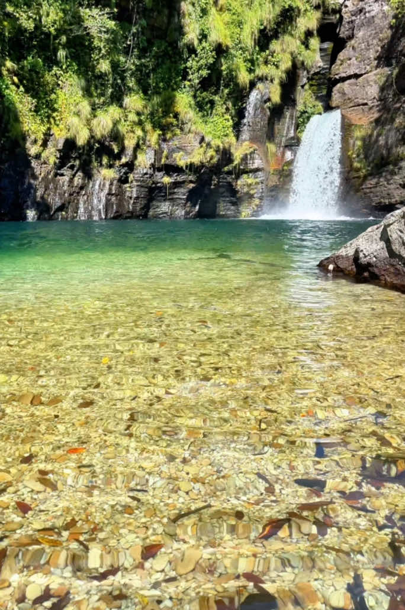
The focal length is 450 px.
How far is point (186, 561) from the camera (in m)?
1.632
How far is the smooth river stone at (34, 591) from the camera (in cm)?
150.2
